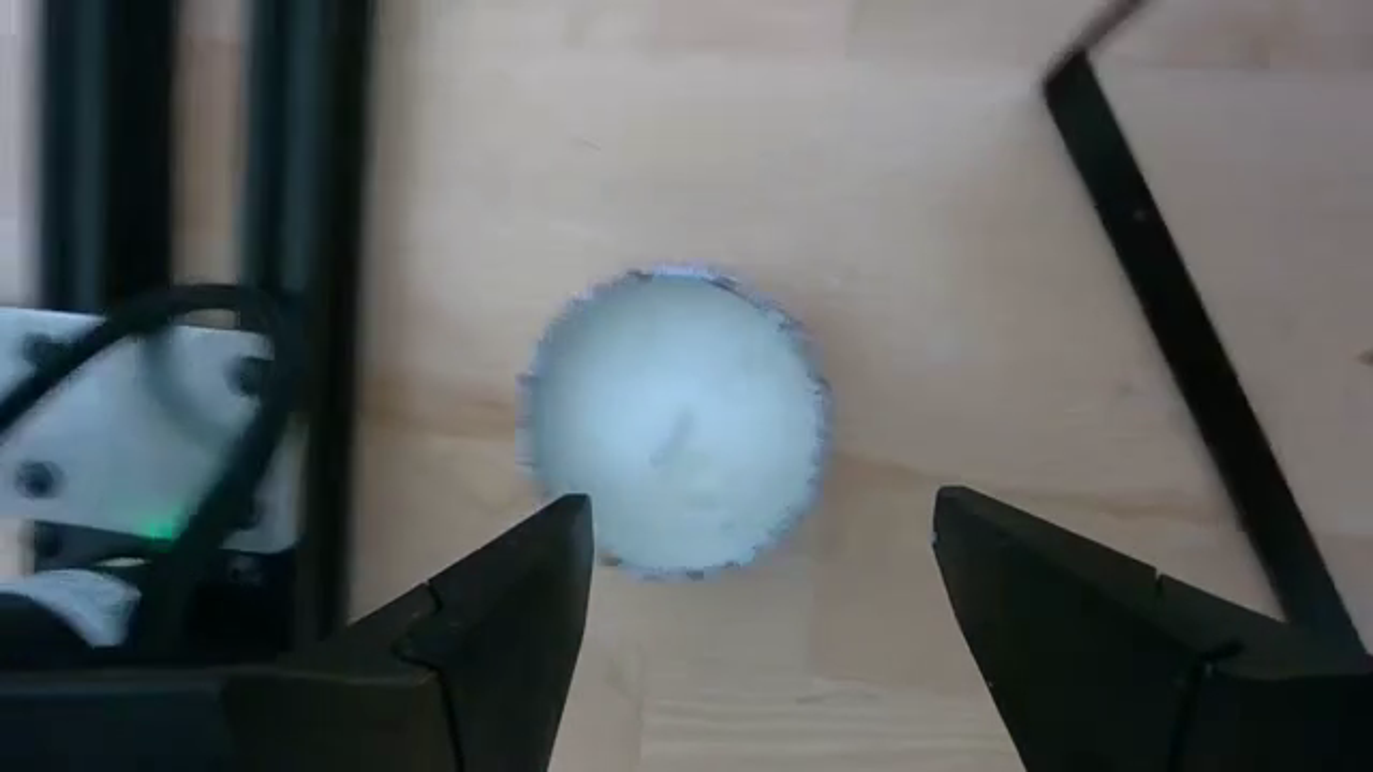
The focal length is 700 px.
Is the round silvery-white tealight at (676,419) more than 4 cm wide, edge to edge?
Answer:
yes
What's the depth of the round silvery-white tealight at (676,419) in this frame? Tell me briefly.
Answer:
13.3 cm or so.
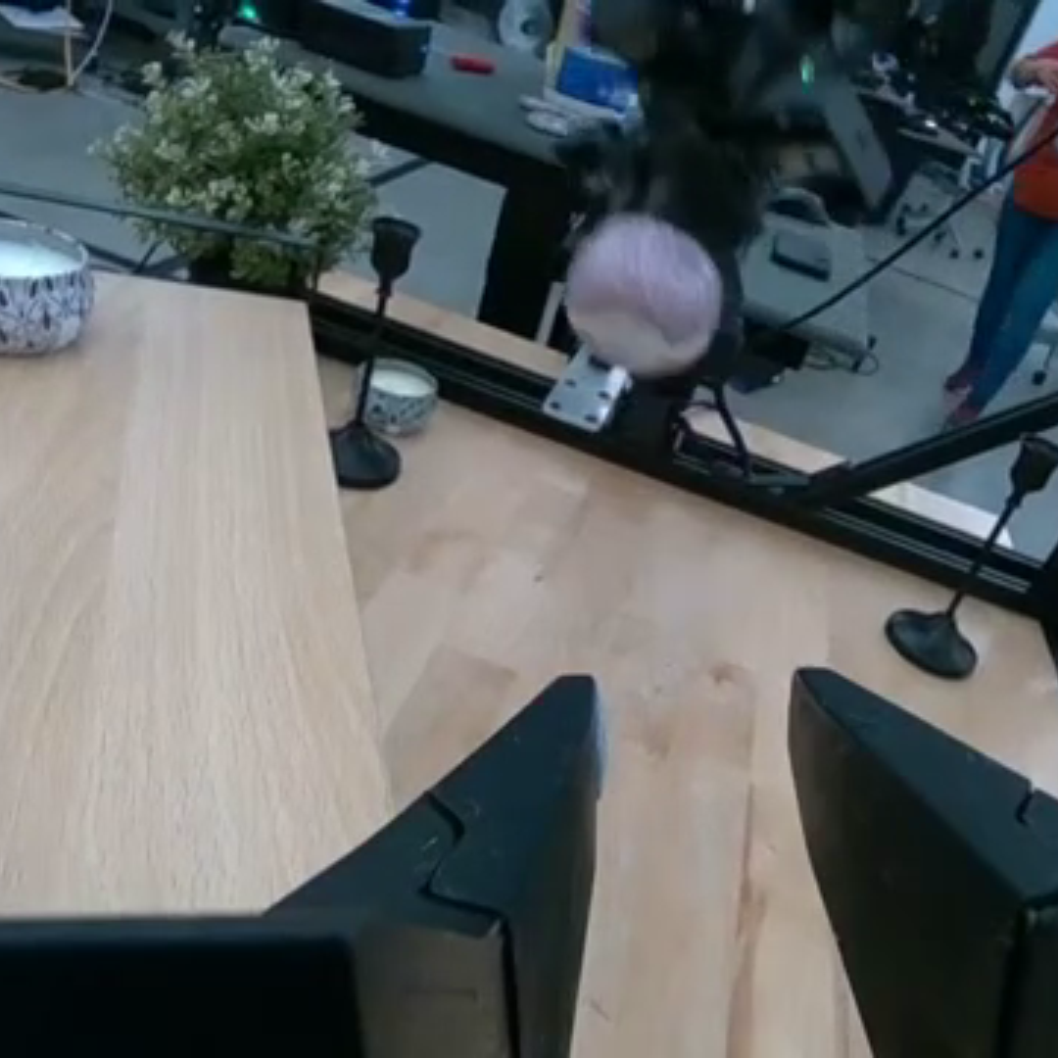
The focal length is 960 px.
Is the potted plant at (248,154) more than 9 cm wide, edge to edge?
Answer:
yes
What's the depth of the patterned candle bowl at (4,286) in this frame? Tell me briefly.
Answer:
35.7 cm or so.
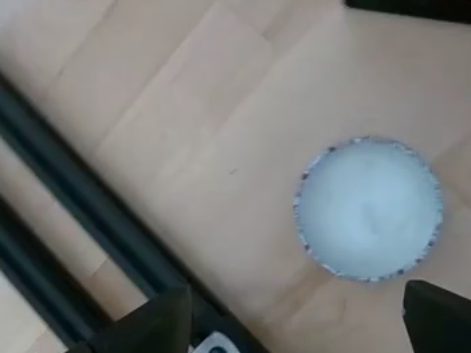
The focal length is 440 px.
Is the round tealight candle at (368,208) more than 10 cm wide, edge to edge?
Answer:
no
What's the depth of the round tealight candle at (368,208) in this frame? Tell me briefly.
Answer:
17.5 cm or so.
